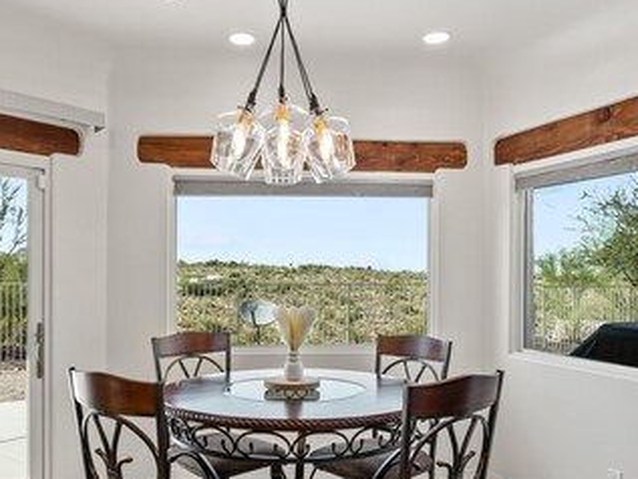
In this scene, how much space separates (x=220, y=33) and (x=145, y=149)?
0.83 metres

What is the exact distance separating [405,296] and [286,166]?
5.93ft

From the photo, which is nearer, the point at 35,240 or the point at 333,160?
the point at 333,160

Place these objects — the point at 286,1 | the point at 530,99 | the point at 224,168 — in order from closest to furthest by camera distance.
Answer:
the point at 224,168
the point at 286,1
the point at 530,99

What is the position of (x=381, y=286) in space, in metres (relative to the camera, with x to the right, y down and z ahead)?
(0.41, 0.32, 4.02)

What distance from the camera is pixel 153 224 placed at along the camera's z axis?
3756mm

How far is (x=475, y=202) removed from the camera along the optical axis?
154 inches

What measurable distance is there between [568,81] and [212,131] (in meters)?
2.06

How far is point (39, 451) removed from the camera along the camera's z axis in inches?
133

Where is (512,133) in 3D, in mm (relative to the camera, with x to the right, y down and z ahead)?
(1160, -626, 3728)

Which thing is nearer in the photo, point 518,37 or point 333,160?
point 333,160

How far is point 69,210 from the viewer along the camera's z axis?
355 centimetres

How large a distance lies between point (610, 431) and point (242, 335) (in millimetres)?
2182

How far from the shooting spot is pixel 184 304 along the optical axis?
152 inches

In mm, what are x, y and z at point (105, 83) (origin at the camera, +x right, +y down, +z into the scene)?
(-1274, -921, 3715)

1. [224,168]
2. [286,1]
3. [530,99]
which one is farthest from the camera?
[530,99]

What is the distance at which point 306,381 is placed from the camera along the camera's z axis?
2.54 meters

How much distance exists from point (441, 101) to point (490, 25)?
64cm

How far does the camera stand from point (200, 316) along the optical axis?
3.90 m

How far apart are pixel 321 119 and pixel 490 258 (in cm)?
185

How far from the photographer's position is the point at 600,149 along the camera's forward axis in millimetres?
3168

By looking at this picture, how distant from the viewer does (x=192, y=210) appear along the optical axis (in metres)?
3.91
